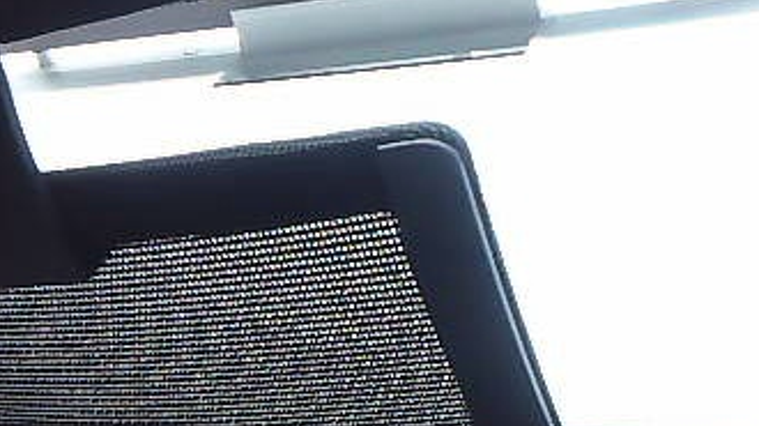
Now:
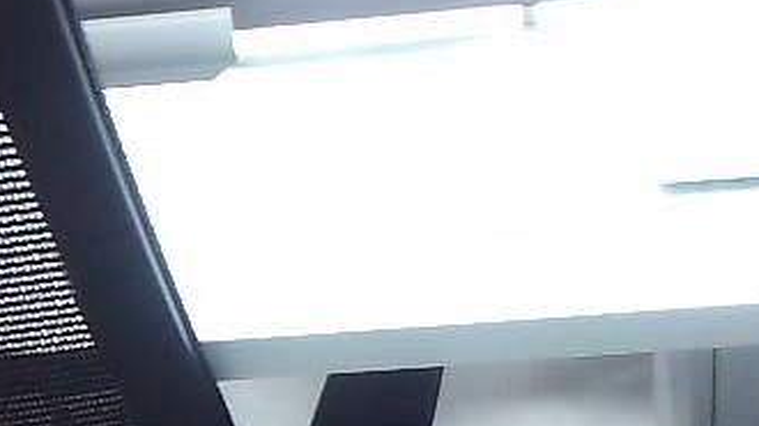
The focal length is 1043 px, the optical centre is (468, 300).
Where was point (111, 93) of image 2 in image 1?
[430, 70]
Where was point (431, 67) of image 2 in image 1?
[749, 39]
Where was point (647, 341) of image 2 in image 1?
out of view
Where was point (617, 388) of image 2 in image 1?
out of view
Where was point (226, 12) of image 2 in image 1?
out of view
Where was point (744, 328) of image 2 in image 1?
out of view
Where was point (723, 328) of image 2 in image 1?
out of view
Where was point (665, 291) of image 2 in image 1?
out of view
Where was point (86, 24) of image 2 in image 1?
out of view
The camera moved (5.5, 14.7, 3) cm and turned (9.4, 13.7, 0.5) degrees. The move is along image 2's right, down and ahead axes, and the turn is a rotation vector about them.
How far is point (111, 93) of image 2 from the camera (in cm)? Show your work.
Match in image 1: (430, 70)
Lens distortion: small
Without the rotation = (430, 70) rotated by (-9.4, -13.7, -0.5) degrees = (175, 242)
Disparity in y = 242 - 93 = 149 px
Pixels from centre = 242 - 300 = -58 px
Depth = (focal length * move down - pixels from centre * move ahead) / disparity = (1043 * 14.7 - (-58) * 3) / 149 = (15332.1 - (-174)) / 149 = 15506.1 / 149 = 104.1 cm
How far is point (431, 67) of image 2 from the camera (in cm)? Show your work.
Match in image 1: (749, 39)
Lens distortion: small
Without the rotation = (749, 39) rotated by (-9.4, -13.7, -0.5) degrees = (487, 220)
Disparity in y = 220 - 67 = 153 px
Pixels from centre = 220 - 300 = -80 px
Depth = (focal length * move down - pixels from centre * move ahead) / disparity = (1043 * 14.7 - (-80) * 3) / 153 = (15332.1 - (-240)) / 153 = 15572.1 / 153 = 101.8 cm
